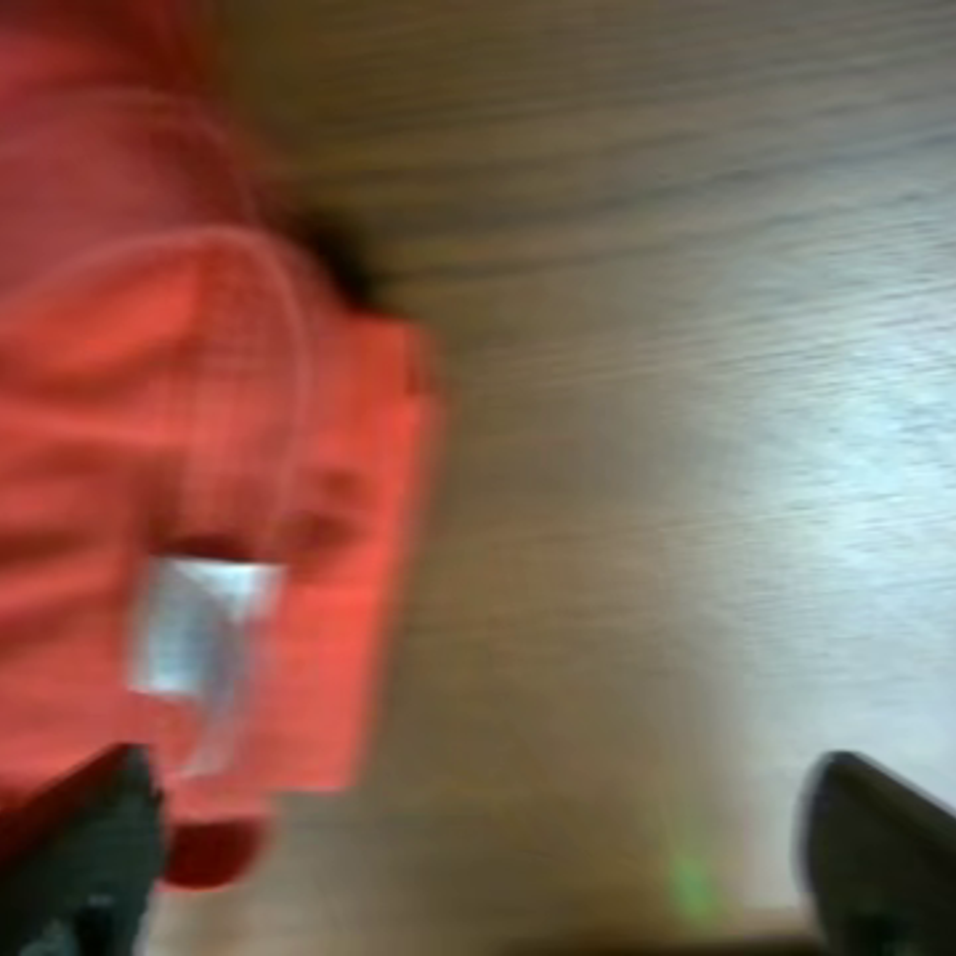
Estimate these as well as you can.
### If the hand keeps moving straight where it points, how far until the fingertips are level with the red cloth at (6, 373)? Answer in centimeters. Digits only.
8.3

### In this picture, the red cloth is left of the gripper or right?
left

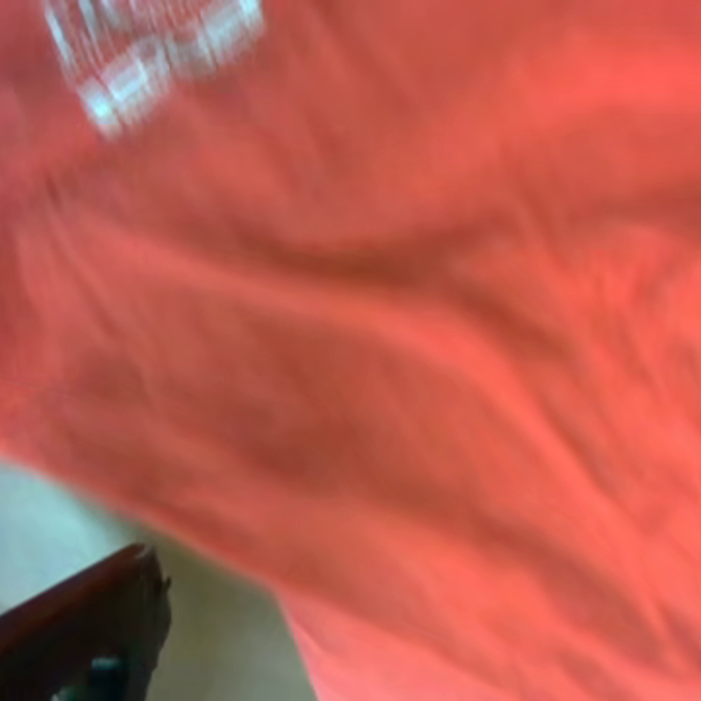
### If the hand keeps moving straight where it points, how far until the fingertips are level with the cloth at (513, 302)? Answer in centimeters. Digits only.
19.3

### In this picture, the cloth is left of the gripper or right?
right

